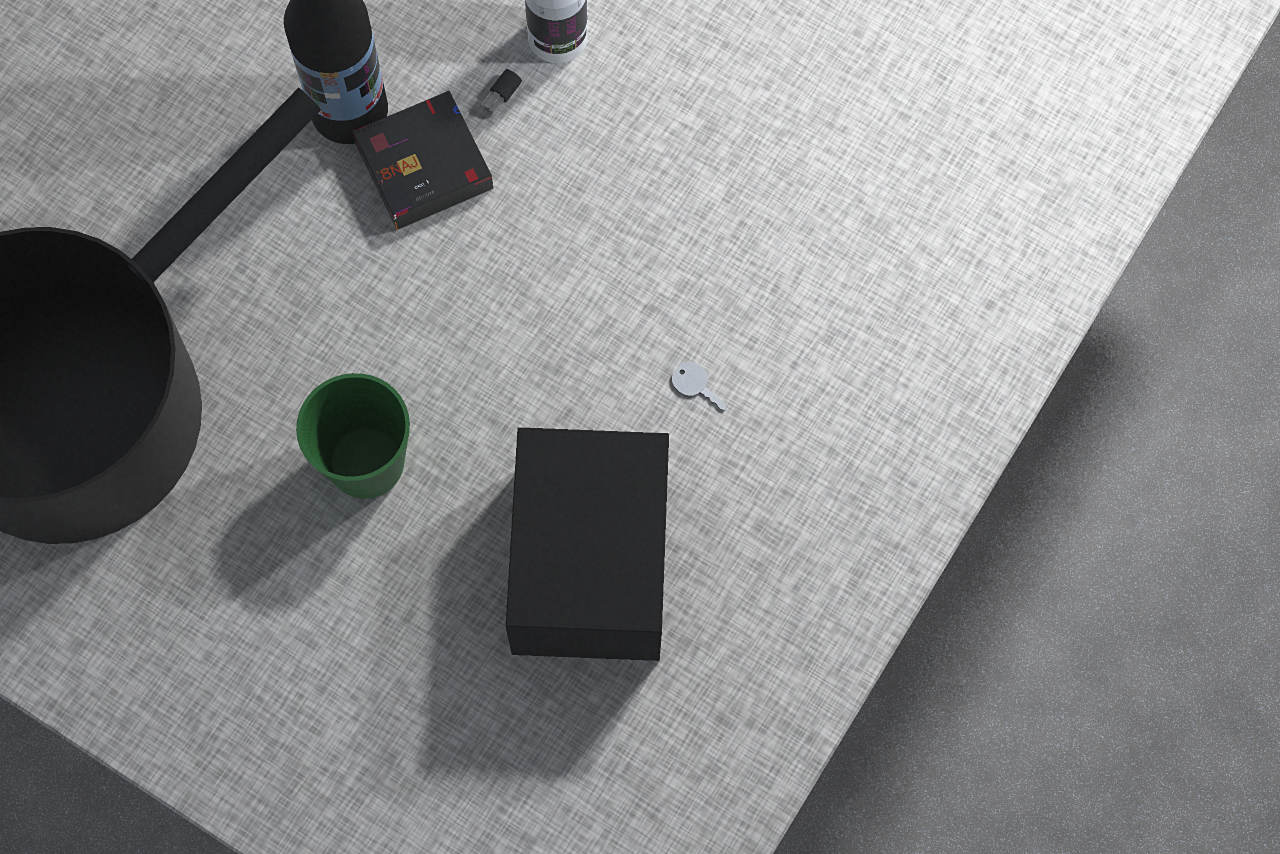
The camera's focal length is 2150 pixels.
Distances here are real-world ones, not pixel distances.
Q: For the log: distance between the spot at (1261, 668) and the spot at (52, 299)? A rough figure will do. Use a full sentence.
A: The direct distance between the spot at (1261, 668) and the spot at (52, 299) works out to 1.3 metres.
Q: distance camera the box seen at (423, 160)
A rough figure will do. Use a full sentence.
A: The range from the camera to the box seen at (423, 160) is 1.6 metres.
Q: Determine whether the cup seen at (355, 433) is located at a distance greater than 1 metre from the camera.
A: yes
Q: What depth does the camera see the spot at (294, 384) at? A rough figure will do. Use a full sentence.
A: The distance between the lens and the spot at (294, 384) is 1.6 metres.
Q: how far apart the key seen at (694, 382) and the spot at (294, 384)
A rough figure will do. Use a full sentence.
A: The Euclidean distance from the key seen at (694, 382) to the spot at (294, 384) measures 0.3 metres.
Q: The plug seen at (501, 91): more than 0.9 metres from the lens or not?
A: yes
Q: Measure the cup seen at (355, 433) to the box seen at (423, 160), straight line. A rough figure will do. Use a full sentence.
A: The straight-line distance between the cup seen at (355, 433) and the box seen at (423, 160) is 0.2 metres.
